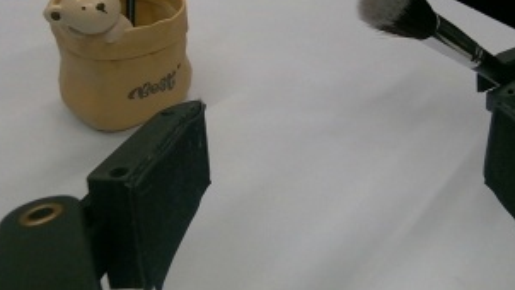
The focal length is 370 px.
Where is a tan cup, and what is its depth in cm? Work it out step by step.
Position in the image: (123, 79)
Endpoints: (62, 92), (187, 24)
Size in pixels = sqrt((187 - 62)^2 + (92 - 24)^2) = 142 px
Real size ≈ 8.9 cm
Depth = focal length * real size / size in pixels = 370 * 8.9 / 142 = 23.2 cm
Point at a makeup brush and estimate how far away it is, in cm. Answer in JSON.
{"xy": [394, 9], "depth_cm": 13.5}
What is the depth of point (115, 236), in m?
0.065
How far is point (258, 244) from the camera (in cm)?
21.1
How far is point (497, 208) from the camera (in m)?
0.263
